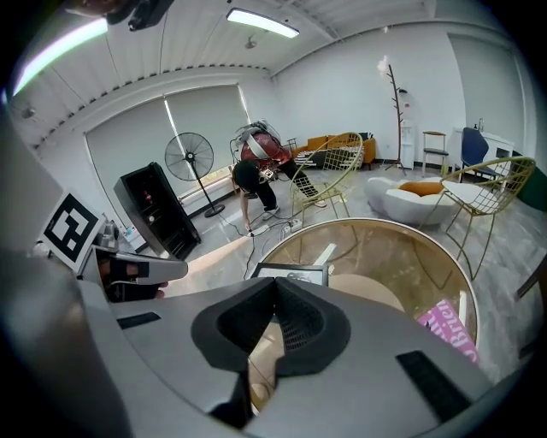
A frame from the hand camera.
Next: the surface at (297, 139) or the surface at (361, 116), which is closer to the camera?
surface at (361, 116)
Next: the surface at (317, 133) or the surface at (322, 269), which is closer to the camera?
surface at (322, 269)
Next: the surface at (243, 264) or the surface at (221, 191), which is closer to the camera?
surface at (243, 264)
camera to the surface at (174, 235) distance pls
Give it in metres. Just the number.
1.26
